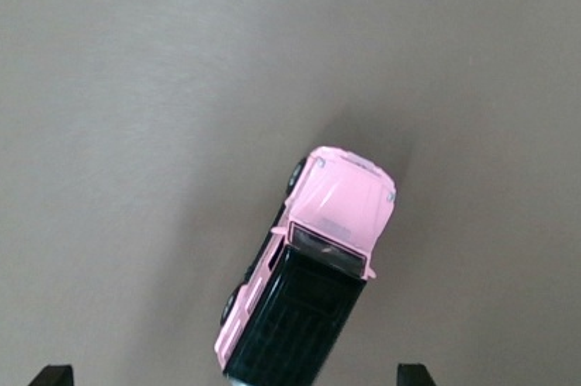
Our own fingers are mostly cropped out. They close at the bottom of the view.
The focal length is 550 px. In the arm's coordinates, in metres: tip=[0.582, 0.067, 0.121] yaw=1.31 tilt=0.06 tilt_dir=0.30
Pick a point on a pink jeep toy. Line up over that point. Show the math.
Pink jeep toy: at (289, 307)
Where the gripper would land: (244, 249)
Error right in the image ≈ 0.020 m
Error up in the image ≈ -0.014 m
Image right, in the arm's axes = (cos(yaw), sin(yaw)) = (cos(1.31), sin(1.31)) = (0.258, 0.966)
Image up, in the arm's axes = (-sin(yaw), cos(yaw)) = (-0.966, 0.258)
Move = error right × image right + error up × image up = 0.020 × (0.258, 0.966) + (-0.014) × (-0.966, 0.258) = (0.019, 0.016) m
New position = tip + move = (0.582, 0.067) + (0.019, 0.016) = (0.601, 0.083) m
Length of the move = √(0.019² + 0.016²) = 0.025 m
Lined up to begin with (within 0.02 m)? 0.025 ≥ 0.02, so no
